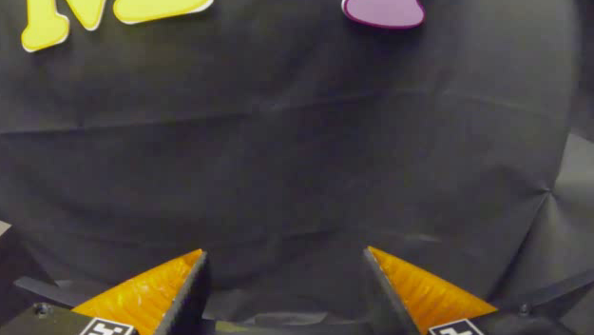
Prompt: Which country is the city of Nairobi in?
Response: Nairobi is in Kenya.

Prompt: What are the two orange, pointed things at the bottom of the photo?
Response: They look like the fingers of the gripper that the camera is mounted on.

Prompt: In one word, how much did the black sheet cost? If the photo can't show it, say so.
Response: Unknown

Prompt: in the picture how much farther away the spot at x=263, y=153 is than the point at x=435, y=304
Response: In this image, the spot at x=263, y=153 is behind the point at x=435, y=304 by roughly 42.6 cm.

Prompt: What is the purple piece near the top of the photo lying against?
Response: The purple piece is on a dark, creased sheet.

